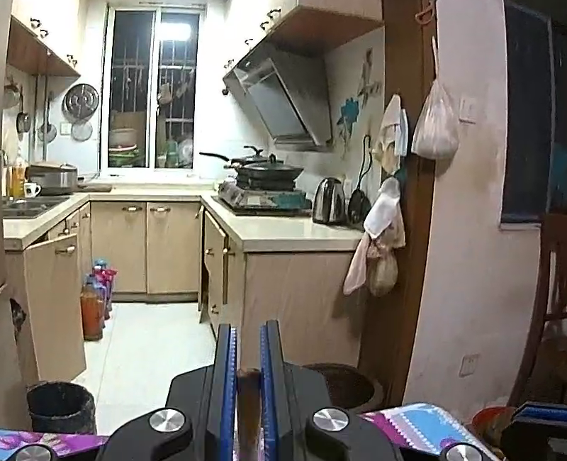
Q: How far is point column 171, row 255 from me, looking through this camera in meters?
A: Roughly 2.94 m from the viewpoint.
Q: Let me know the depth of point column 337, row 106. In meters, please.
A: Its depth is about 2.11 m.
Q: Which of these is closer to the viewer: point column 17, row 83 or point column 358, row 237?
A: Point column 358, row 237 is closest.
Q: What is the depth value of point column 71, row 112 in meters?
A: Roughly 2.93 m from the viewpoint.
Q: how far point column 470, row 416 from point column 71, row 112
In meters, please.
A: About 3.23 m.
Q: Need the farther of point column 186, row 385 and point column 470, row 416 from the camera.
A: Point column 470, row 416.
